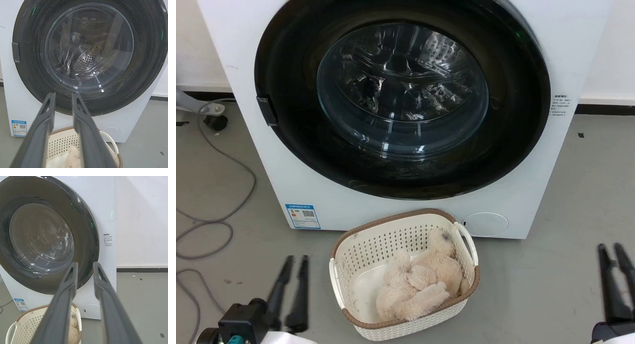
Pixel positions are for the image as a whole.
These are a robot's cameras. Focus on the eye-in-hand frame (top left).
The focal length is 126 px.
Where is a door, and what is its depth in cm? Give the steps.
Position in the image: (148, 51)
Edge pixels: (13, 57), (165, 57)
Span in pixels = 165 - 13 = 152 px
Physical span ≈ 48.5 cm
Depth = focal length * physical span / span in pixels = 126 * 48.5 / 152 = 40.2 cm
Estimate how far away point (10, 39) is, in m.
0.403
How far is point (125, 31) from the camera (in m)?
0.412
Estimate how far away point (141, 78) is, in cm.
44.1
